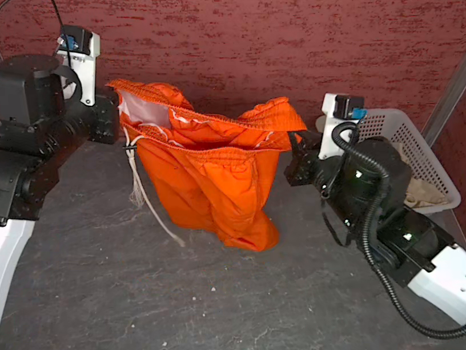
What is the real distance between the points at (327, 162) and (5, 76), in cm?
41.5
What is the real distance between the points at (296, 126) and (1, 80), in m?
0.41
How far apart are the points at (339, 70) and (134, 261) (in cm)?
71.2
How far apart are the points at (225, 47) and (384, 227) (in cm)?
66.2
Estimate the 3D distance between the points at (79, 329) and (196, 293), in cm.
26.0
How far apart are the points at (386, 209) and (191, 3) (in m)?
0.67
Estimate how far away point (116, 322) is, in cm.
89.0
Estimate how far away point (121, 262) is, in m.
0.99
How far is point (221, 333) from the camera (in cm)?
87.7
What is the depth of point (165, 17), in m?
0.96
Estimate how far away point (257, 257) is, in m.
0.99
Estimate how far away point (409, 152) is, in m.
1.14
